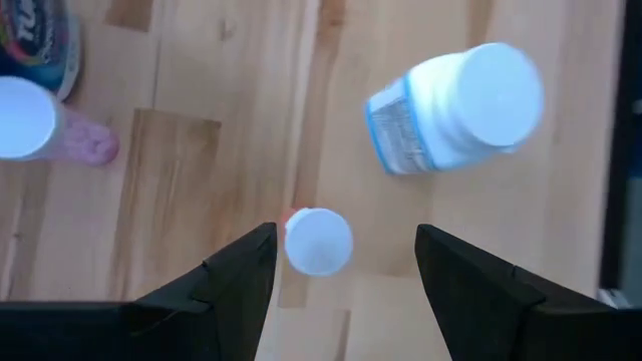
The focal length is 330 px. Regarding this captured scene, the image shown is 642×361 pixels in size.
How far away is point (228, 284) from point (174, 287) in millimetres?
11

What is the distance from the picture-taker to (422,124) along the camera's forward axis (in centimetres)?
13.7

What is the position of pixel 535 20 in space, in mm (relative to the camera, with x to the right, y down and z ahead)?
(149, -114, 226)

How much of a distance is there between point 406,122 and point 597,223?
0.651ft

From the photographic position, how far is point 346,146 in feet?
0.64

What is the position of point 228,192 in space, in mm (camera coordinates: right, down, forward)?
(-53, 5, 181)

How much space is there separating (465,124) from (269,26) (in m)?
0.13

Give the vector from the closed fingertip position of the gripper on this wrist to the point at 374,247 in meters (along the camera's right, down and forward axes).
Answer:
(0.022, 0.021, 0.092)

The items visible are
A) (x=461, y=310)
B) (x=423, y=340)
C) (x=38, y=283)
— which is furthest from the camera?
(x=423, y=340)

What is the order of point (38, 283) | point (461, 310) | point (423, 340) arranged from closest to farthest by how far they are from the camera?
point (461, 310), point (38, 283), point (423, 340)

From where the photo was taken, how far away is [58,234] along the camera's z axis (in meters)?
0.16

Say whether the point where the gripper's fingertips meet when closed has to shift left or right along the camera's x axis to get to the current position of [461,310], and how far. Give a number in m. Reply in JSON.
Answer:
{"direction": "right", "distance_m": 0.024}

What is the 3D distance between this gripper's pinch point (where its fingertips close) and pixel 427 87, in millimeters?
70

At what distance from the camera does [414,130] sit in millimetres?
145

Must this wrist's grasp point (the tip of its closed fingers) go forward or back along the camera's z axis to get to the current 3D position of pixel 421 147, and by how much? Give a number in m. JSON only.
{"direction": "forward", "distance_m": 0.035}

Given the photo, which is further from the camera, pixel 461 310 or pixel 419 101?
pixel 419 101

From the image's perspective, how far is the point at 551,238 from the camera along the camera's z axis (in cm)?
23.1

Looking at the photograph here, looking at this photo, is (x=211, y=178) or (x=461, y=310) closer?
(x=461, y=310)

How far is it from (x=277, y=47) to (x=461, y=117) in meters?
0.12

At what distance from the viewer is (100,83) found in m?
0.17

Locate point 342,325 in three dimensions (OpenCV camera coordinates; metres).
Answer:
(0.012, 0.087, 0.198)

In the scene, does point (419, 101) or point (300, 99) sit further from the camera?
point (300, 99)

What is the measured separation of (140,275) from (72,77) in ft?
0.34

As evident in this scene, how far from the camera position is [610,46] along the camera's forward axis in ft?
0.79

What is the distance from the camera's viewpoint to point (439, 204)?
211mm

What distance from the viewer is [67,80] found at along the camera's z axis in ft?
0.49

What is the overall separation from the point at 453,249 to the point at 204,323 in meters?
0.06
